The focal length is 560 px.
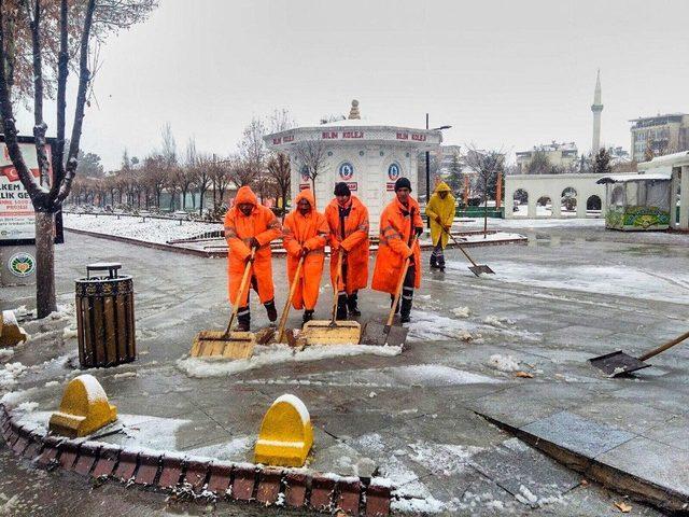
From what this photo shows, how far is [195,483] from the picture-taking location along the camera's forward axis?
324 centimetres

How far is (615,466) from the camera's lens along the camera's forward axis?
3.21 metres

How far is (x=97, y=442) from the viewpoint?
11.9ft

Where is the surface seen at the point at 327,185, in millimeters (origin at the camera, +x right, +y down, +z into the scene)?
(-568, -2474, 18938)

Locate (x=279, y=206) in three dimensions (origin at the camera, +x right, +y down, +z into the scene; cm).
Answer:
(-450, -361, 3841)

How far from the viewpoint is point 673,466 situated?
3215mm

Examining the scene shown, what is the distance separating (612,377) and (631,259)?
37.2 ft

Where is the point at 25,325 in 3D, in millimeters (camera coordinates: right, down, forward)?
(-4143, 873, 7219)

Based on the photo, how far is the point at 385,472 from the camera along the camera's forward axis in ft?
10.7

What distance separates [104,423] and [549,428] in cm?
307

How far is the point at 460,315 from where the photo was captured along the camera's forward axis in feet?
24.8

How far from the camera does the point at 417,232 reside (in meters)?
7.20

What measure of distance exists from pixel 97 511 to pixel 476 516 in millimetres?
2059

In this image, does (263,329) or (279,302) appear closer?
(263,329)

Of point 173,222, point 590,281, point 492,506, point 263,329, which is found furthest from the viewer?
point 173,222

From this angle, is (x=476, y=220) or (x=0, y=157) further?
(x=476, y=220)

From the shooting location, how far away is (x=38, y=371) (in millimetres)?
5355

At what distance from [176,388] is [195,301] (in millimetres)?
4420

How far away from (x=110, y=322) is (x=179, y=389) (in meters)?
1.11

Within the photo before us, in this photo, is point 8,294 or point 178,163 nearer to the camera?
point 8,294

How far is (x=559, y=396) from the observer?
4.42 meters

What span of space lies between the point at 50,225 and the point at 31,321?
4.31 ft

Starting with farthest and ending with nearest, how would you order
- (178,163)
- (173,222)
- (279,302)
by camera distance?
1. (178,163)
2. (173,222)
3. (279,302)
